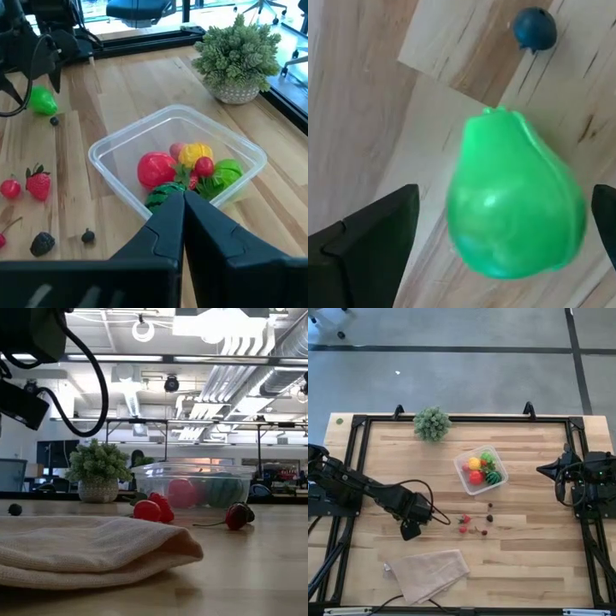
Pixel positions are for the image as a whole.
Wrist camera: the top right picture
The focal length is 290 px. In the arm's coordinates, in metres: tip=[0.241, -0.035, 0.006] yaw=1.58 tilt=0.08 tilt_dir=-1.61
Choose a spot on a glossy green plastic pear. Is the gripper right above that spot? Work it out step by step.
Glossy green plastic pear: at (511, 200)
Going straight down, the gripper lands at: (513, 199)
Error right in the picture ~ -0.001 m
Error up in the picture ~ 0.008 m
Picture right, in the arm's axes = (cos(yaw), sin(yaw)) = (cos(1.58), sin(1.58)) = (-0.009, 1.000)
Picture up, in the arm's axes = (-sin(yaw), cos(yaw)) = (-1.000, -0.009)
Move = error right * picture right + error up * picture up = -0.001 * (-0.009, 1.000) + 0.008 * (-1.000, -0.009) = (-0.008, -0.001) m
Target = tip + move = (0.241, -0.035) + (-0.008, -0.001) = (0.233, -0.036) m
Distance to move = sqrt((-0.008)**2 + (-0.001)**2) = 0.008 m
Lined up (within 0.02 m)? 0.008 < 0.02, so yes
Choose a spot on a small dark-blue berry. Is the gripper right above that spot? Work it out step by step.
Small dark-blue berry: at (535, 28)
Going straight down, the gripper lands at: (513, 199)
Error right in the picture ~ 0.007 m
Error up in the picture ~ 0.060 m
Picture right, in the arm's axes = (cos(yaw), sin(yaw)) = (cos(1.58), sin(1.58)) = (-0.009, 1.000)
Picture up, in the arm's axes = (-sin(yaw), cos(yaw)) = (-1.000, -0.009)
Move = error right * picture right + error up * picture up = 0.007 * (-0.009, 1.000) + 0.060 * (-1.000, -0.009) = (-0.060, 0.006) m
Target = tip + move = (0.241, -0.035) + (-0.060, 0.006) = (0.181, -0.029) m
Distance to move = sqrt((-0.060)**2 + 0.006**2) = 0.060 m
Lined up (within 0.02 m)? 0.060 >= 0.02, so no
